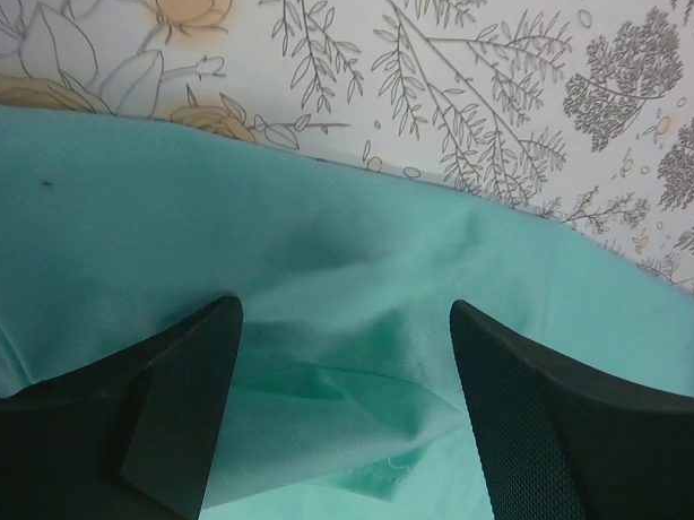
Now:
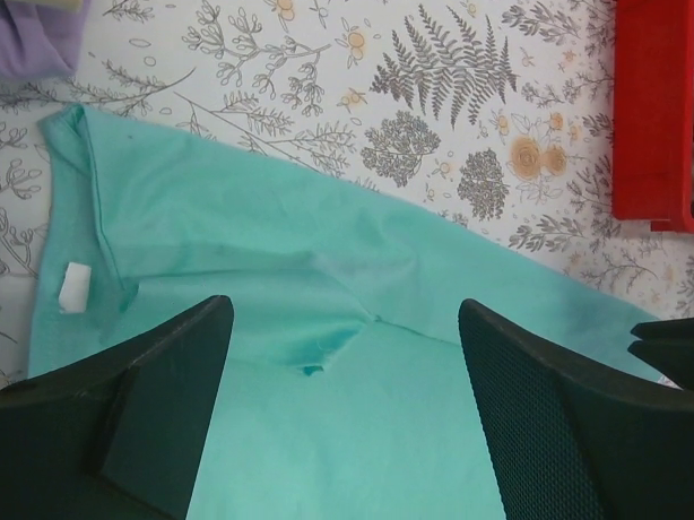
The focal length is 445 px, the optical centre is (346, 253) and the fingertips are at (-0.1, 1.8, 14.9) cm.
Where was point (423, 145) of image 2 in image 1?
[655, 82]
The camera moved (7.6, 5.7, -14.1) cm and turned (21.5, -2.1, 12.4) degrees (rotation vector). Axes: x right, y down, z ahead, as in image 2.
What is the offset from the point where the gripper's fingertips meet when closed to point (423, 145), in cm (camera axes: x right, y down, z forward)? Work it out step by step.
Same point in image 1: (655, 82)
Lens distortion: small
Without the rotation = (655, 82) rotated by (-21.5, 2.1, -12.4) degrees = (626, 195)
Disparity in x = 626 - 423 = 203 px
Pixels from centre = 626 - 346 = 280 px
Depth = (focal length * move right - pixels from centre * move ahead) / disparity = (445 * 7.6 - 280 * (-14.1)) / 203 = (3382 - (-3948)) / 203 = 7330 / 203 = 36.1 cm
Right of the camera = (x - centre x) * depth / focal length = (423 - 346) * 36.1 / 445 = 6.2 cm
Down from the camera = (y - centre y) * depth / focal length = (145 - 253) * 36.1 / 445 = -8.8 cm
From the fingertips = (right, down, depth) - fingertips = (6.2, -8.8, 36.1) - (-0.1, 1.8, 14.9) = (6.3, -10.6, 21.2) cm
Between the fingers? no
